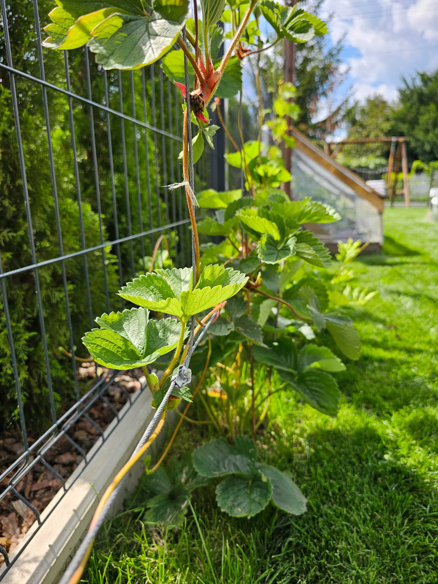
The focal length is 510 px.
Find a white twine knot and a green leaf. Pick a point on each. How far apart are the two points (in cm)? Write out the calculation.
White twine knot: at (188, 189), depth: about 40.2 cm
Green leaf: at (181, 291), depth: about 43.7 cm
Difference in the image plane: about 8.1 cm
Depth difference = 43.7 - 40.2 = 3.5 cm
Distance = sqrt(difference in the image plane^2 + depth difference^2) = sqrt(8.1^2 + 3.5^2) = 8.8 cm
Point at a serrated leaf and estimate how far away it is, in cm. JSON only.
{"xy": [114, 350], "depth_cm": 44.0}
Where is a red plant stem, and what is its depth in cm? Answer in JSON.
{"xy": [188, 194], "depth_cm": 40.9}
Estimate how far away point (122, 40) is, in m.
0.337
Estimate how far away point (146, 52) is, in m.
0.330
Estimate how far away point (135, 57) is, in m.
0.329
